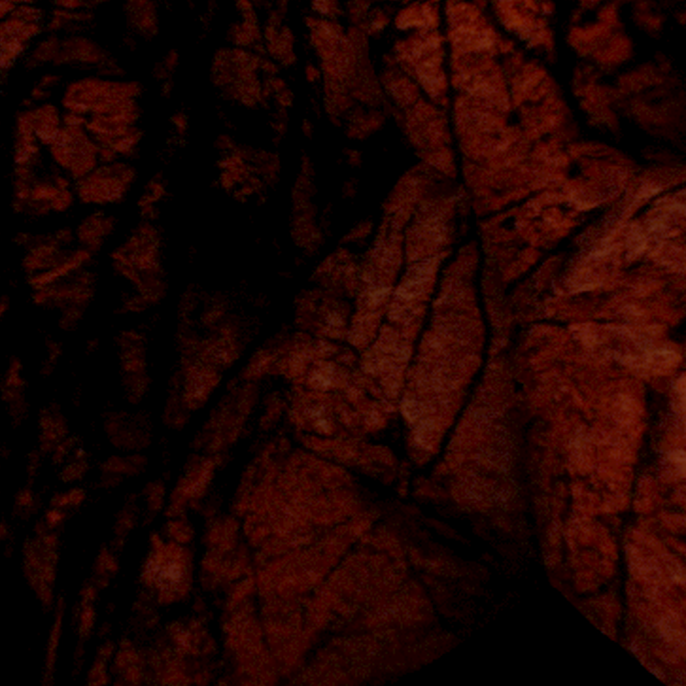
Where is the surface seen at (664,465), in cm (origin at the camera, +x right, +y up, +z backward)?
(224, -87, -442)

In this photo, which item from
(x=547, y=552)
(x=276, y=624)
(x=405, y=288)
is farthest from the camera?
(x=405, y=288)

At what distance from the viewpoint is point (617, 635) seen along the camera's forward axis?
442 cm

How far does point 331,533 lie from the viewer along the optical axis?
17.0ft

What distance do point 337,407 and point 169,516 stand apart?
6.06ft

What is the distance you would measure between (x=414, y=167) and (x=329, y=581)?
4.65 meters

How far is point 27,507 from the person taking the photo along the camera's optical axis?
5229 mm

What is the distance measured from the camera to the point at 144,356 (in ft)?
18.4

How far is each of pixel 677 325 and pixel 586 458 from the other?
122 cm

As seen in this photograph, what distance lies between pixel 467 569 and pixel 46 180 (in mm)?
5295

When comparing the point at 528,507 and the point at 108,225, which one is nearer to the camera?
the point at 528,507

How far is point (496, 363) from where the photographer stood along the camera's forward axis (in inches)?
236

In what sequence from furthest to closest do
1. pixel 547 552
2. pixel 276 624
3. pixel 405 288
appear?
pixel 405 288
pixel 547 552
pixel 276 624

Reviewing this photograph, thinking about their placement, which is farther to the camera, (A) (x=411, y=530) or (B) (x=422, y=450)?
(B) (x=422, y=450)

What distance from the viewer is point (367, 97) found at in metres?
7.43

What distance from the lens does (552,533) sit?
5.16 meters

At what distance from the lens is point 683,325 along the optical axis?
15.3 ft

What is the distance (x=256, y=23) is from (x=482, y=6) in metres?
2.62

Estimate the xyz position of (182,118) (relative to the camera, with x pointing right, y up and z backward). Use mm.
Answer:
(-1758, 2445, -6505)

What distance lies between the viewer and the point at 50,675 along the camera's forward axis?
15.7 feet

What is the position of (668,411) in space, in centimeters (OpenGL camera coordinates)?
(231, -49, -451)

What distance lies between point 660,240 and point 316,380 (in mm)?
3183

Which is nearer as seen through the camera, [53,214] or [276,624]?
[276,624]
